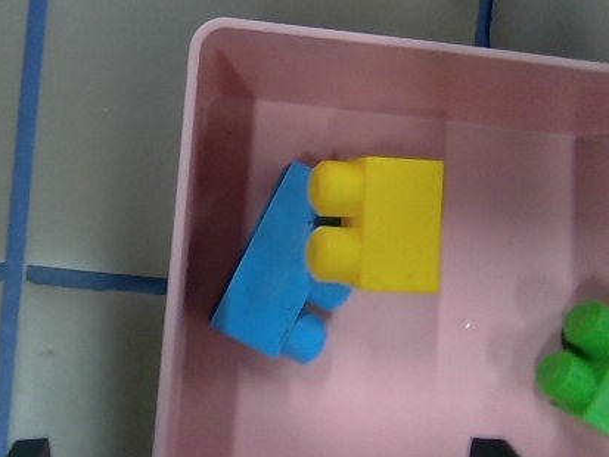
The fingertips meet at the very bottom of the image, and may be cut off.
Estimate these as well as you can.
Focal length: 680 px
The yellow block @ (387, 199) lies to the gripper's right.
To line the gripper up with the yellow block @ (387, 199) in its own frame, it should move 7 cm right and 4 cm up.
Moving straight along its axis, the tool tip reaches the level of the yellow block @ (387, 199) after 16 cm.
